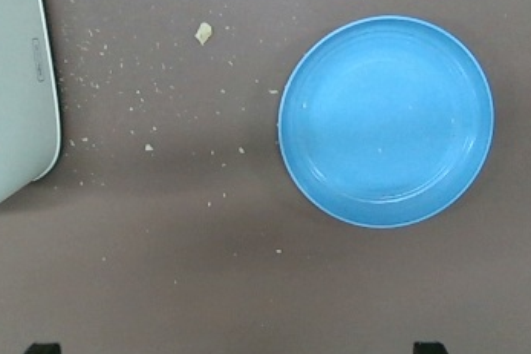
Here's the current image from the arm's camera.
**Question:** Width across the blue plate, please.
**Answer:** It measures about 19.9cm.

